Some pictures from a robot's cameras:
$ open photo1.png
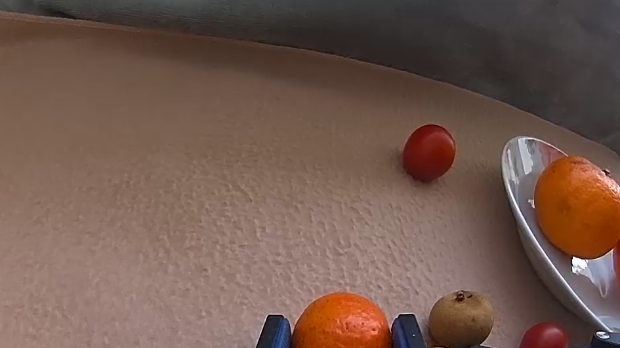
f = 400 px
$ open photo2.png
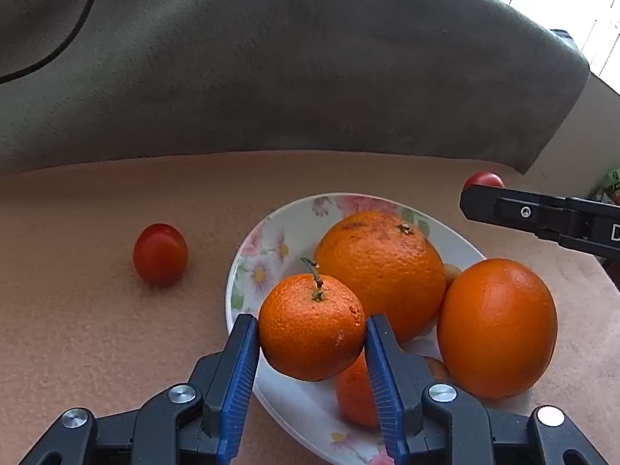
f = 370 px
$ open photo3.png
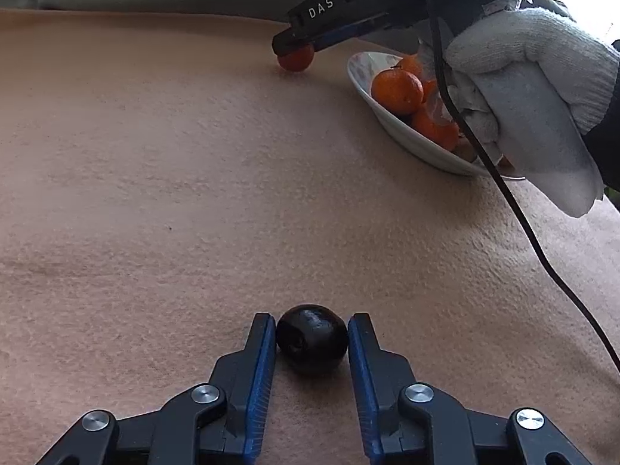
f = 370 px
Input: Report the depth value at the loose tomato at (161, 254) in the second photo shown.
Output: Around 17.3 cm.
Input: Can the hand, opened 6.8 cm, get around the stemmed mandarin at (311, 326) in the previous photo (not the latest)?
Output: Yes.
